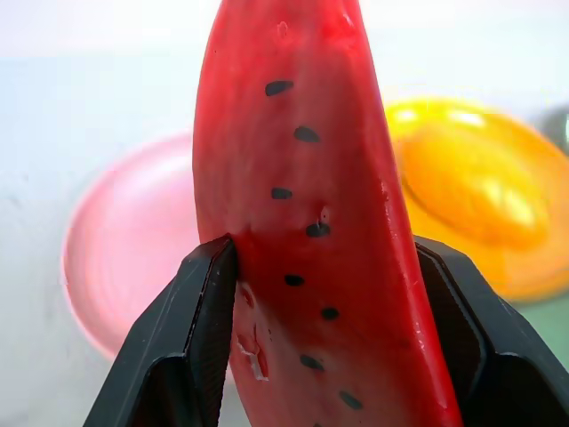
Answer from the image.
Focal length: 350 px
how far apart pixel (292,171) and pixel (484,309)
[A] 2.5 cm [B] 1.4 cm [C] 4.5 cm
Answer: C
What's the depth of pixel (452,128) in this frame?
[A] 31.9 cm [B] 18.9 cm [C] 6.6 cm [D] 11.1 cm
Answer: A
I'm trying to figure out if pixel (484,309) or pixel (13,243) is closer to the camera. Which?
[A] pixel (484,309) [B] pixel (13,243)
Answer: A
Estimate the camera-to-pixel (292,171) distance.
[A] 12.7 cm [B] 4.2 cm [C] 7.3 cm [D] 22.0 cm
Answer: C
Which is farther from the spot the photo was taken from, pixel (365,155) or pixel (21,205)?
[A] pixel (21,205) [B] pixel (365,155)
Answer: A
